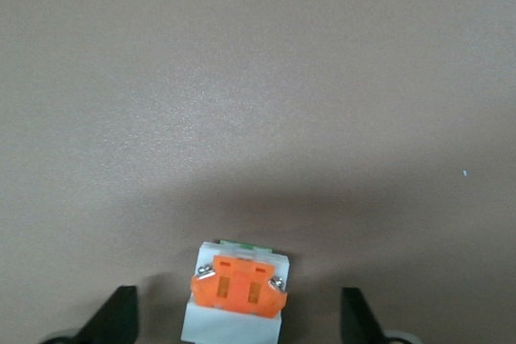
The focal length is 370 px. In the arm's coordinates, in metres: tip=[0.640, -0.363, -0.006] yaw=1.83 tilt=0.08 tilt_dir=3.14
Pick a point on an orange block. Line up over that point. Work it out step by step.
Orange block: at (236, 304)
Spot straight below the gripper: (240, 298)
Offset right in the image: about 0.000 m
Offset up in the image: about 0.006 m
Image right, in the arm's axes = (cos(yaw), sin(yaw)) = (cos(1.83), sin(1.83)) = (-0.256, 0.967)
Image up, in the arm's axes = (-sin(yaw), cos(yaw)) = (-0.967, -0.256)
Move = offset right * image right + offset up * image up = 0.000 * (-0.256, 0.967) + 0.006 * (-0.967, -0.256) = (-0.006, -0.002) m
Goal = tip + move = (0.640, -0.363) + (-0.006, -0.002) = (0.634, -0.365) m
Distance to move = sqrt((-0.006)^2 + (-0.002)^2) = 0.006 m
Lined up already (within 0.02 m)? 0.006 < 0.02, so yes
